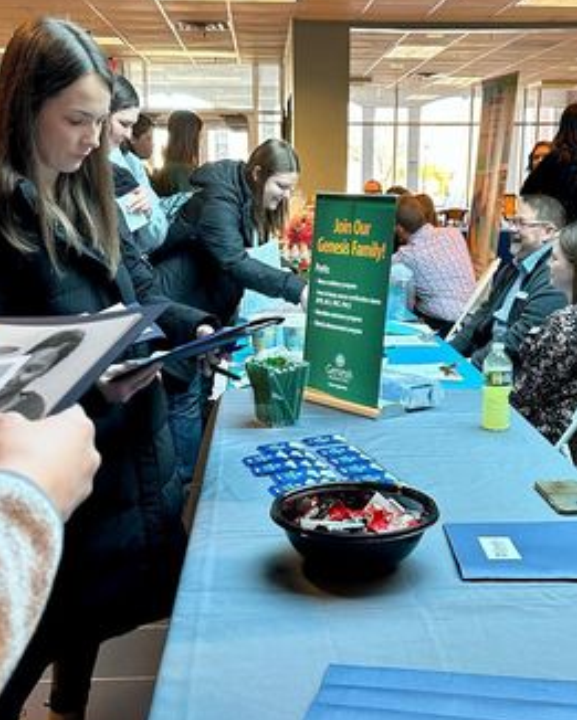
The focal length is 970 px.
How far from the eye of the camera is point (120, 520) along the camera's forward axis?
1.81 m

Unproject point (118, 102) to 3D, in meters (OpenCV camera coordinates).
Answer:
(-0.56, -0.85, 3.25)

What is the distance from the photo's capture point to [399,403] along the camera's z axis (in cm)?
238

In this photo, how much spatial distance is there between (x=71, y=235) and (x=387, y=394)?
94 centimetres

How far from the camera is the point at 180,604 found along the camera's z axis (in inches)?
51.4

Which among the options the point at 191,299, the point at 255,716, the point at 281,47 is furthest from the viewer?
the point at 281,47

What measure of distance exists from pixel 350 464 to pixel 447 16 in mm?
9286

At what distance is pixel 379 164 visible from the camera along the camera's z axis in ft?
59.1

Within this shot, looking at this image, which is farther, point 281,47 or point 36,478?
point 281,47

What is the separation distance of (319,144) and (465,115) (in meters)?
9.03

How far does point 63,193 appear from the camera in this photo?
1913mm

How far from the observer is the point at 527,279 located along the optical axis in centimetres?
360

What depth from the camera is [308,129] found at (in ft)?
34.9

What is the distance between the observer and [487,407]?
7.15 ft

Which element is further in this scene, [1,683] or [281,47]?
[281,47]

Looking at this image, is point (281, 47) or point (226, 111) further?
point (226, 111)

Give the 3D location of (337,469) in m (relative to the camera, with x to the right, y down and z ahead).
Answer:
(0.09, 0.21, 1.82)

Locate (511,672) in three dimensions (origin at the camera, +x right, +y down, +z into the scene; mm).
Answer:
(257, 360, 1093)

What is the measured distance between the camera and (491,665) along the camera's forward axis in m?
1.11

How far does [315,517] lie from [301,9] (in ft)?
30.0

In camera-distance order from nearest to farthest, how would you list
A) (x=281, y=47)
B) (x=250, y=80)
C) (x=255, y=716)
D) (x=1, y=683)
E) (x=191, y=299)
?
(x=1, y=683) < (x=255, y=716) < (x=191, y=299) < (x=281, y=47) < (x=250, y=80)

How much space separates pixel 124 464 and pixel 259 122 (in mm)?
19198

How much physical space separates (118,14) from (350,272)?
8872 millimetres
